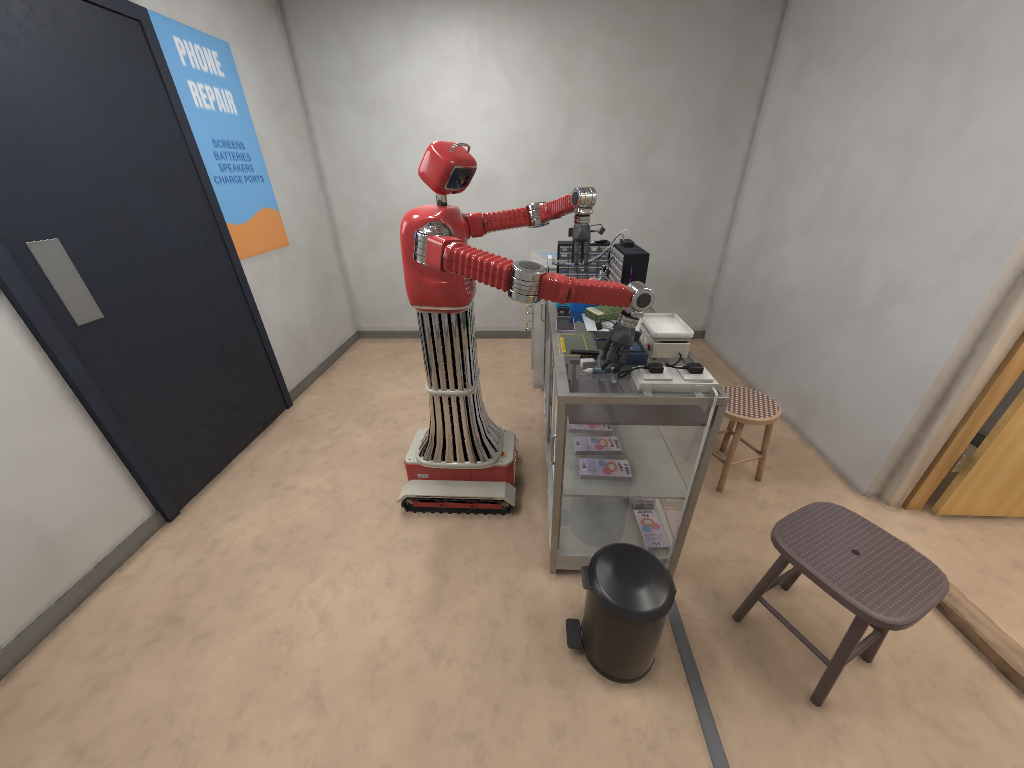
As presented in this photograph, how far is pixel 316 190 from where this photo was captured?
3006 mm

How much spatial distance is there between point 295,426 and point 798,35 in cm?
402.3

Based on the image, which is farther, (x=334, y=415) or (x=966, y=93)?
(x=334, y=415)

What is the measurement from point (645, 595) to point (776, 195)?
2.75m

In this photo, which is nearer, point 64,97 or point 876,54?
point 64,97

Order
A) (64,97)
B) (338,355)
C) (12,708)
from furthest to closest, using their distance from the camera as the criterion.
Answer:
1. (338,355)
2. (64,97)
3. (12,708)

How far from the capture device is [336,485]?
197.6 centimetres

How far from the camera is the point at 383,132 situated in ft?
9.46

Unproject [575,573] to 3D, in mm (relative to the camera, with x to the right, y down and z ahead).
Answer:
(258, 771, 1516)

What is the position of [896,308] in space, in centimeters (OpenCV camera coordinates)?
(172.2, -33.8, 167.0)

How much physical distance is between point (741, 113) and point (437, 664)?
3.77 meters

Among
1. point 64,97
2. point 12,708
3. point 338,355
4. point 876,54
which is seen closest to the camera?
point 12,708

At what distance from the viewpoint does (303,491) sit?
6.375 ft

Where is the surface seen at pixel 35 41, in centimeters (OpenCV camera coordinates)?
(-165.3, -118.8, 129.3)

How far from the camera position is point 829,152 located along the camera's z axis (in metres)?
2.06

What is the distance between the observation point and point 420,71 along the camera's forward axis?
268.7cm

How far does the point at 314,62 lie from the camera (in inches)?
106.09

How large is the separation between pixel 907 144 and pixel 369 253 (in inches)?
136.31

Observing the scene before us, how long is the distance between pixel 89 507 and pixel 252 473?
2.079 feet

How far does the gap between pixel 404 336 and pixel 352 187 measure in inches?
52.64

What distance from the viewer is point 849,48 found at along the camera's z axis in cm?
193.2

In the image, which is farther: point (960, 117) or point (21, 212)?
point (960, 117)

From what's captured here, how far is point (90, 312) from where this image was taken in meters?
1.46
